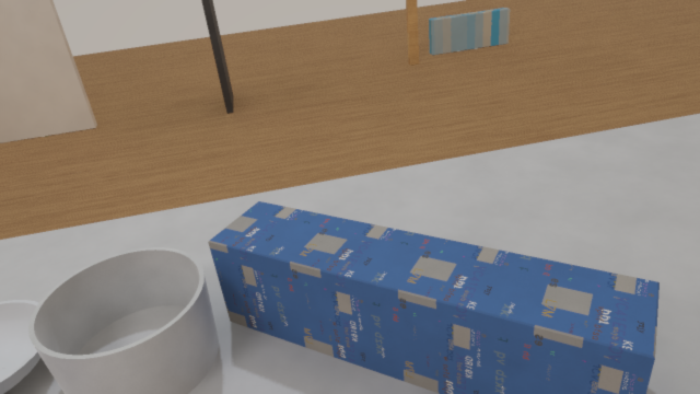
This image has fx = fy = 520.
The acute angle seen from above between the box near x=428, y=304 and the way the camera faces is 58 deg.
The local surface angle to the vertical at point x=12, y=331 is 49 deg.
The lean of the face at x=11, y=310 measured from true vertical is 28 deg.
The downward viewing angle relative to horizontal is 29 deg.
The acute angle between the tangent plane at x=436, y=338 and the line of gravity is 0 deg.
